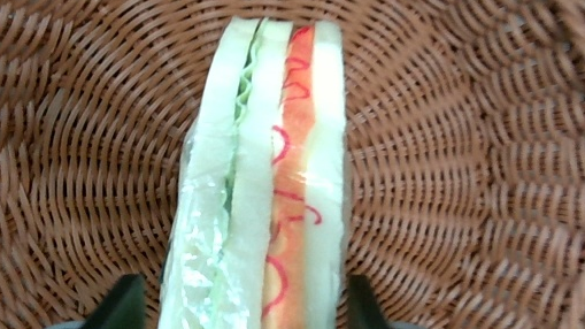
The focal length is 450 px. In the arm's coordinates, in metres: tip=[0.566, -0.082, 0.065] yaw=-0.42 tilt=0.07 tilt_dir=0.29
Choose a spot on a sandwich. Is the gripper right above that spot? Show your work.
Sandwich: at (255, 245)
Going straight down, the gripper lands at: (248, 290)
Gap right in the picture ≈ 0.003 m
Gap up in the picture ≈ 0.028 m
Picture right, in the arm's axes = (cos(yaw), sin(yaw)) = (cos(-0.42), sin(-0.42)) = (0.913, -0.408)
Picture up, in the arm's axes = (-sin(yaw), cos(yaw)) = (0.408, 0.913)
Move = gap right * picture right + gap up * picture up = 0.003 * (0.913, -0.408) + 0.028 * (0.408, 0.913) = (0.014, 0.024) m
Goal = tip + move = (0.566, -0.082) + (0.014, 0.024) = (0.580, -0.058) m
Length of the move = sqrt(0.014^2 + 0.024^2) = 0.028 m
Lined up (within 0.02 m)? 0.028 >= 0.02, so no
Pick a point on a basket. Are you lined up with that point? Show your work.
Basket: at (462, 94)
Going straight down, the gripper lands at: (248, 290)
Gap right in the picture ≈ 0.104 m
Gap up in the picture ≈ 0.069 m
Picture right, in the arm's axes = (cos(yaw), sin(yaw)) = (cos(-0.42), sin(-0.42)) = (0.913, -0.408)
Picture up, in the arm's axes = (-sin(yaw), cos(yaw)) = (0.408, 0.913)
Move = gap right * picture right + gap up * picture up = 0.104 * (0.913, -0.408) + 0.069 * (0.408, 0.913) = (0.123, 0.021) m
Goal = tip + move = (0.566, -0.082) + (0.123, 0.021) = (0.689, -0.061) m
Length of the move = sqrt(0.123^2 + 0.021^2) = 0.125 m
Lined up (within 0.02 m)? 0.125 >= 0.02, so no
